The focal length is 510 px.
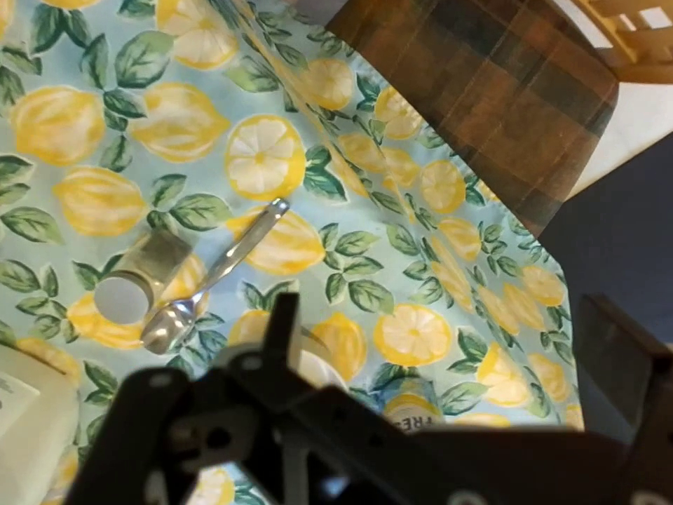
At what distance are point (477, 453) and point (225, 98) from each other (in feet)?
1.33

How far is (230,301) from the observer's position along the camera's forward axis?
1.681ft

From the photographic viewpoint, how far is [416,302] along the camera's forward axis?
1.667ft

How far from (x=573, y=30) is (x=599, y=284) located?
2.635 ft

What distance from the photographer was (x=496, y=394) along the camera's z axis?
544 millimetres

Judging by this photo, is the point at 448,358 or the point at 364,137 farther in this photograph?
the point at 364,137

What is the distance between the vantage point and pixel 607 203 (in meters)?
1.23

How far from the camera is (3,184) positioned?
0.47 meters

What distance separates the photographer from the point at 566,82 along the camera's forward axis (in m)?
0.71

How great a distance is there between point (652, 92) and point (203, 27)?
1089 mm

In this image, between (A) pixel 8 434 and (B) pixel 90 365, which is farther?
(B) pixel 90 365

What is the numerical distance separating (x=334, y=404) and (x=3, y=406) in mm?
479

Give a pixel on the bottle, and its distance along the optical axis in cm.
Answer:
(159, 258), 43.8 cm

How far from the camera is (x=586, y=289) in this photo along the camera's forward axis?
130.6cm

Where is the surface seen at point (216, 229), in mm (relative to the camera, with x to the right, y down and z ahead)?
(-112, -21, 482)

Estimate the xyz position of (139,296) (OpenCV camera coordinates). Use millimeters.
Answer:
(-151, 34, 396)

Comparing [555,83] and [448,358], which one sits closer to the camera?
[448,358]

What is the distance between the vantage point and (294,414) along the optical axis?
0.09 meters
